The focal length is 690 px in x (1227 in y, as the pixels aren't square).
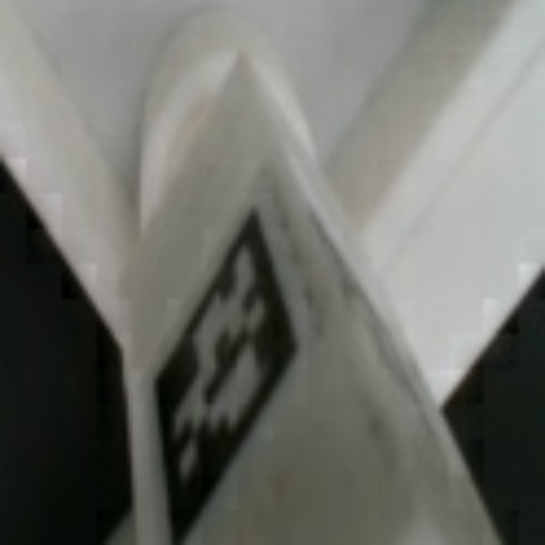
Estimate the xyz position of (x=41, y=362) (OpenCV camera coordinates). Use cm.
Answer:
(-5.4, 1.2, 15.9)

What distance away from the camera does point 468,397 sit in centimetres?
17.7

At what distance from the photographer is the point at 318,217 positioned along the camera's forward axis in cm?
8.8

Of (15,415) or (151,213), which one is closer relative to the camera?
(151,213)

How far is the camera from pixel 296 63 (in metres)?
0.152

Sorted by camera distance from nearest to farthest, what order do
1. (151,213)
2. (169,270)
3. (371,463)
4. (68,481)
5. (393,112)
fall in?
(371,463)
(169,270)
(151,213)
(393,112)
(68,481)

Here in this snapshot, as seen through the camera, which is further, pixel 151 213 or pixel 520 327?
pixel 520 327

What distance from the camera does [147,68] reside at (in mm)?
148

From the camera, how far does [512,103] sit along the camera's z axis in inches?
5.22

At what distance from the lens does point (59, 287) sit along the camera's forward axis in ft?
0.513

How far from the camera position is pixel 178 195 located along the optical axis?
112 mm

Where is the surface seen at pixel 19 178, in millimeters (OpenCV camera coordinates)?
(-47, -10, 124)

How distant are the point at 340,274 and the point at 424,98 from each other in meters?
0.064

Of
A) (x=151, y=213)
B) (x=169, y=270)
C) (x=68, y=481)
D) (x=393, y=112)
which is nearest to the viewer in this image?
(x=169, y=270)

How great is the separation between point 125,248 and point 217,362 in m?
0.053

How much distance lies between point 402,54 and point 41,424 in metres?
0.096

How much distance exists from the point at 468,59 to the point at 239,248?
5.9 cm

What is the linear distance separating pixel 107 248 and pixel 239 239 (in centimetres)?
4.4

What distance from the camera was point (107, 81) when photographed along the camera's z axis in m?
0.147

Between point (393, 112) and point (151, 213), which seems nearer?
point (151, 213)

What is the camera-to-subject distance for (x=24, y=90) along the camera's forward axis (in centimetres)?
12.8

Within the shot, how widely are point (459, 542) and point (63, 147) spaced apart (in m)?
0.095

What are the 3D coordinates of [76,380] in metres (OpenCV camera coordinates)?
(-0.046, 0.014, 0.162)
